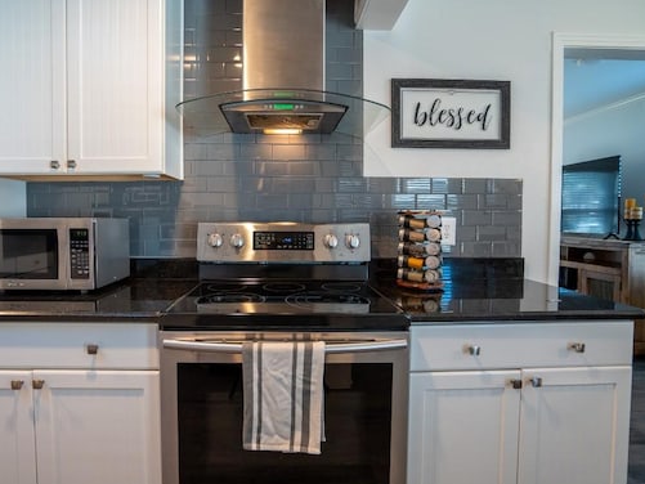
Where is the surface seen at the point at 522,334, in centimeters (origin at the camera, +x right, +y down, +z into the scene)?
(66, 30, 142)

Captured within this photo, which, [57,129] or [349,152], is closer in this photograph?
[57,129]

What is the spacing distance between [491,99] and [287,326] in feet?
4.98

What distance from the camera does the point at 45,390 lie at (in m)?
1.26

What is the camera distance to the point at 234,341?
124cm

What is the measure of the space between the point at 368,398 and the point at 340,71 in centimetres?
145

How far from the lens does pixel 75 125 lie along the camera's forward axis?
4.94 ft

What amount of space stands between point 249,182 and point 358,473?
4.17 feet

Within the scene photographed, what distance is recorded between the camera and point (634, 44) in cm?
209

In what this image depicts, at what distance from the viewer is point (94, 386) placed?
4.17 feet

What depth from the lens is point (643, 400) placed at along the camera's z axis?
2.98 m

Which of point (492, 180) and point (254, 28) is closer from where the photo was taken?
point (254, 28)

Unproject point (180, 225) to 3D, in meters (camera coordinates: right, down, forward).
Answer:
(-0.68, -0.08, 1.89)

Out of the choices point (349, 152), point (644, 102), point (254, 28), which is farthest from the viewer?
point (644, 102)

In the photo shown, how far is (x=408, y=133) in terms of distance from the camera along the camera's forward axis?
1977 mm

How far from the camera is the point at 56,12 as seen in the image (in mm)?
1459

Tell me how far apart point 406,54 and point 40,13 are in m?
1.57

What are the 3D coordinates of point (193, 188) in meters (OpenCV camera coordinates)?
(-0.62, -0.26, 1.89)

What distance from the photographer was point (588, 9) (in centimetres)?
207

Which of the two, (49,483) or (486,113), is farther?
(486,113)

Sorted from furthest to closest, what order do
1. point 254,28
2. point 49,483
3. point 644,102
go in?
point 644,102, point 254,28, point 49,483

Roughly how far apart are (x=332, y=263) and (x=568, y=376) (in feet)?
3.14

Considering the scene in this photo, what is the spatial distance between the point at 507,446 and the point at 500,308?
46 centimetres
